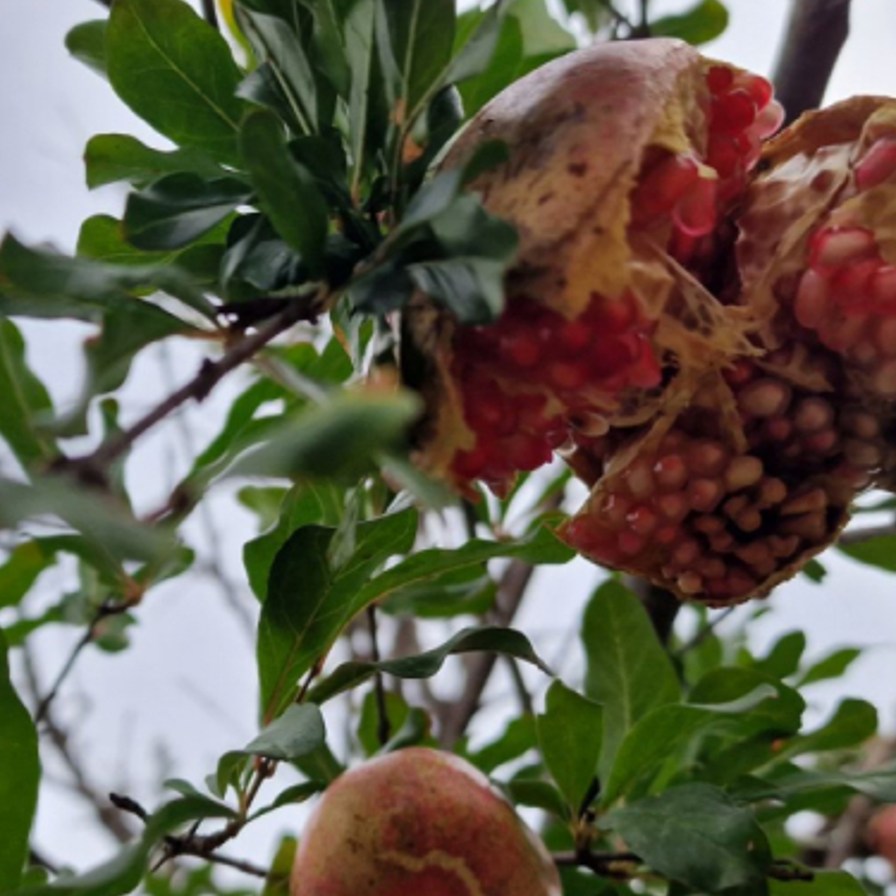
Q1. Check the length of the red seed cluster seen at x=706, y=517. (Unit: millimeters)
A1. 49

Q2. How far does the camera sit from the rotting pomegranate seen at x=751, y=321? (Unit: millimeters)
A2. 297

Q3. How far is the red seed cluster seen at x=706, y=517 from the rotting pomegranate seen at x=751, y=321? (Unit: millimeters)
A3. 35

